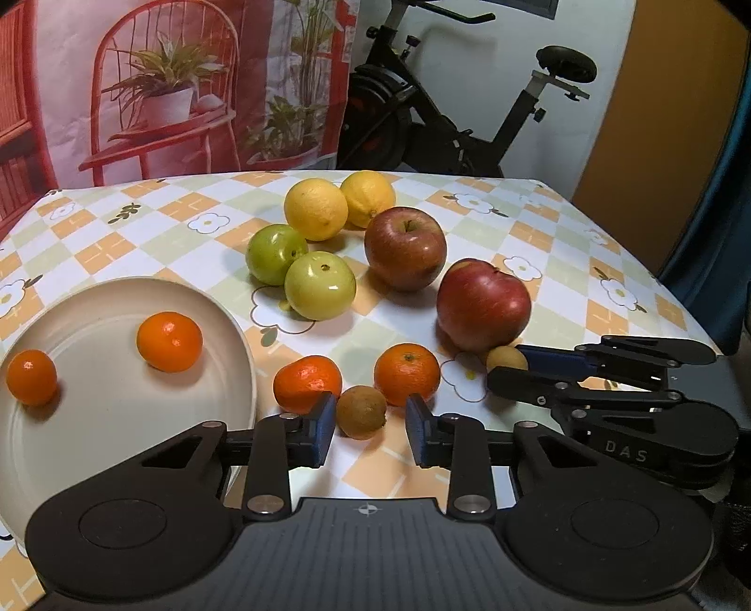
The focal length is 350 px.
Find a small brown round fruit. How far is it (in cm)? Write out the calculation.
Position in the image: (361, 406)
Edges: (361, 385), (361, 440)
Span in pixels = 440 - 385 = 55 px
Real span ~ 2.9 cm
Distance = focal length * real span / span in pixels = 350 * 2.9 / 55 = 18.5 cm
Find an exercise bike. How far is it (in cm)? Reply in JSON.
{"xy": [381, 137], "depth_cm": 127.6}
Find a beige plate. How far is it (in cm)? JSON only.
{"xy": [118, 406], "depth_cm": 16.8}
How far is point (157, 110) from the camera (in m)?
0.611
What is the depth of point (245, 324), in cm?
23.7
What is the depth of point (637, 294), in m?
0.352
